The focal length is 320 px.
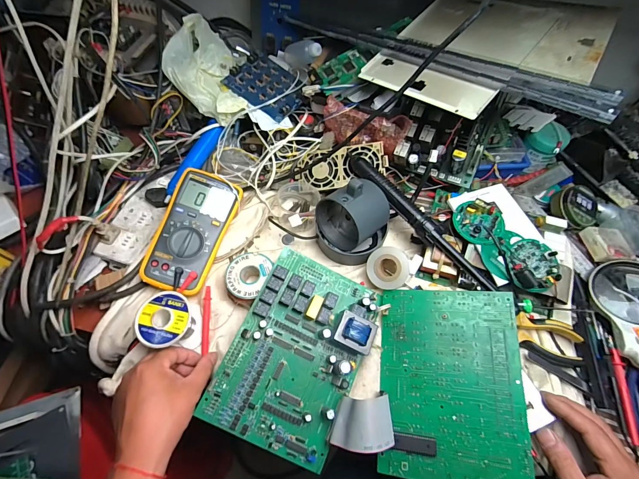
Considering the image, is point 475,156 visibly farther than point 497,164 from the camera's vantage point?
No

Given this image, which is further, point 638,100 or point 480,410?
point 638,100

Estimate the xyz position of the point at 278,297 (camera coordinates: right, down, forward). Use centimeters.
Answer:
(-5.4, 7.6, 41.7)

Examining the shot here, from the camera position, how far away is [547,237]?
46.1 centimetres

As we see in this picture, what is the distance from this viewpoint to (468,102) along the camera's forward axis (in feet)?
1.293

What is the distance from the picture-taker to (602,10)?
421 mm

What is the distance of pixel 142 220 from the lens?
0.503 meters

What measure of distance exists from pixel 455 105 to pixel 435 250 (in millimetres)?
192

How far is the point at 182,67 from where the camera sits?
0.517m

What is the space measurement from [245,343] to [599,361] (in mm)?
450

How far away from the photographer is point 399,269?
43.4cm

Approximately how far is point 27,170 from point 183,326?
0.419 meters

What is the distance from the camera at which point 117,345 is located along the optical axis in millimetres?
427

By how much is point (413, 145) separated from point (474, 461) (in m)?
0.419

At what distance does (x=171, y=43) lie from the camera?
53.3cm

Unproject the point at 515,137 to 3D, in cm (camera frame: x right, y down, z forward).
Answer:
(33.2, -17.4, 54.2)

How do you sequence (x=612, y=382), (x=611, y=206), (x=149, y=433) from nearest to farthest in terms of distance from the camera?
(x=149, y=433) → (x=612, y=382) → (x=611, y=206)

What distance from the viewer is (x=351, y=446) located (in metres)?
0.338

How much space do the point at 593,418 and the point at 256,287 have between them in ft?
1.330

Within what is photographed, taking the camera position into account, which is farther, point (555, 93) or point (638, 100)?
point (638, 100)

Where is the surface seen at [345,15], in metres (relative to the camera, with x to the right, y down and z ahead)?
(0.044, -0.381, 0.546)

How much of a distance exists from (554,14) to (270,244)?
0.506 meters

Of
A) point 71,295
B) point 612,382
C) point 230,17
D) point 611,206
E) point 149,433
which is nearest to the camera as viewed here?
point 149,433
